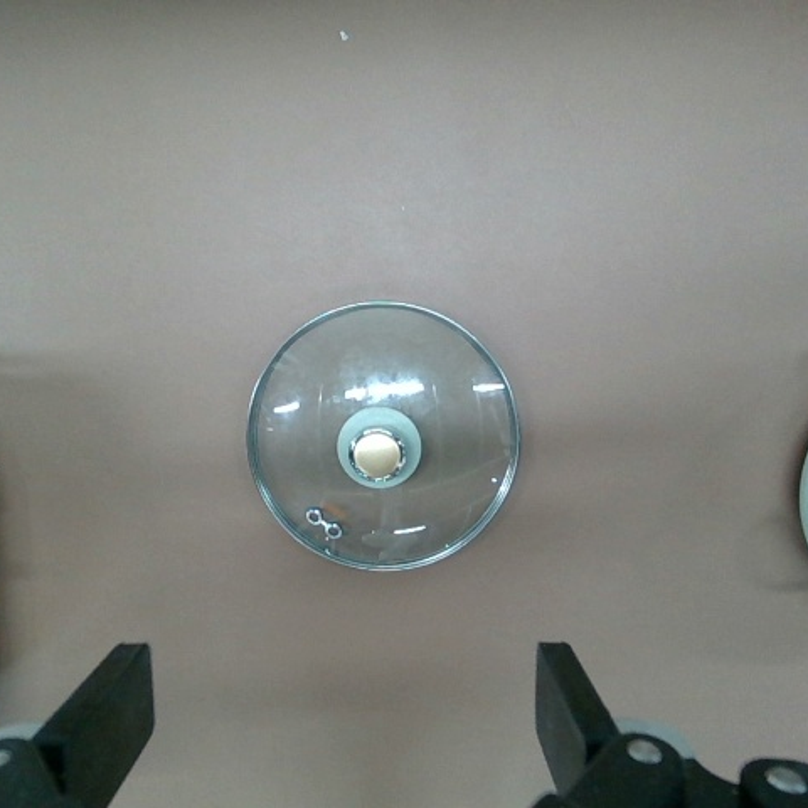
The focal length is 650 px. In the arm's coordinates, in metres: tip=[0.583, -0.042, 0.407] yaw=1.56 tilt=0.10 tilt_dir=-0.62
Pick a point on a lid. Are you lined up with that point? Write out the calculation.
Lid: pixel (384, 433)
Spot straight below the gripper: (402, 402)
Error right in the image ≈ -0.015 m
Error up in the image ≈ -0.021 m
Image right, in the arm's axes = (cos(yaw), sin(yaw)) = (cos(1.56), sin(1.56)) = (0.011, 1.000)
Image up, in the arm's axes = (-sin(yaw), cos(yaw)) = (-1.000, 0.011)
Move = error right * image right + error up * image up = -0.015 * (0.011, 1.000) + (-0.021) * (-1.000, 0.011) = (0.021, -0.015) m
New position = tip + move = (0.583, -0.042) + (0.021, -0.015) = (0.604, -0.057) m
Distance to move = sqrt(0.021^2 + (-0.015)^2) = 0.026 m
Lined up (within 0.02 m)? 0.026 >= 0.02, so no
